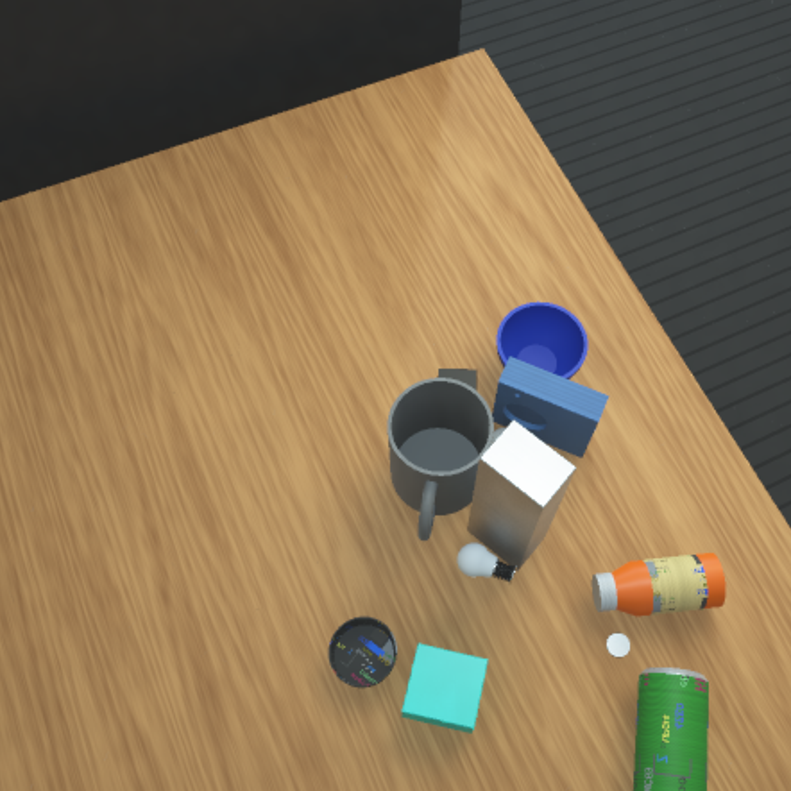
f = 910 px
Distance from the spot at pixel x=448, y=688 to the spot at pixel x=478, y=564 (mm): 101 mm
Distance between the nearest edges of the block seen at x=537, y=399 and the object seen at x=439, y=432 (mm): 26 mm
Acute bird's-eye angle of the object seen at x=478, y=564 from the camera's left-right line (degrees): 22 deg
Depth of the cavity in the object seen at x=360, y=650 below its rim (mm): 18 mm
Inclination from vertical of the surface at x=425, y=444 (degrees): 90 deg
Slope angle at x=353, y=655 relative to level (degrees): 0 deg
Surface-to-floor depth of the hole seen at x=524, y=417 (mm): 5 mm
